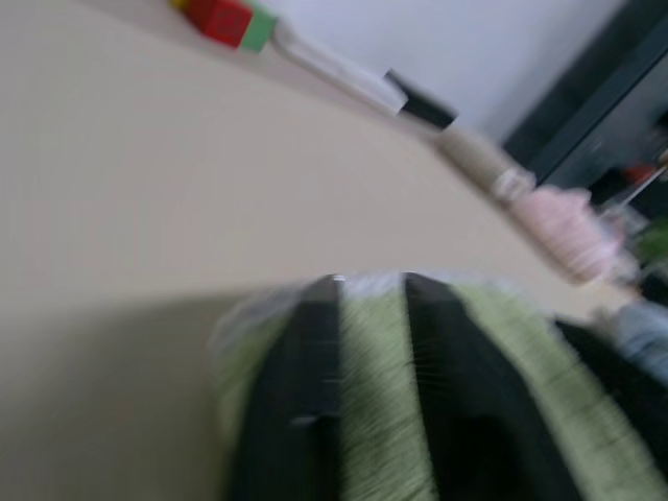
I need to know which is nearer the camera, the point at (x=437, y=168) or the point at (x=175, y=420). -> the point at (x=175, y=420)
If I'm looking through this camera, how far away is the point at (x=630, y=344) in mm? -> 354 mm
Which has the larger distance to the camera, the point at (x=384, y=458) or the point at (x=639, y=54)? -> the point at (x=639, y=54)
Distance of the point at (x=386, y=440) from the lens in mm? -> 91 mm
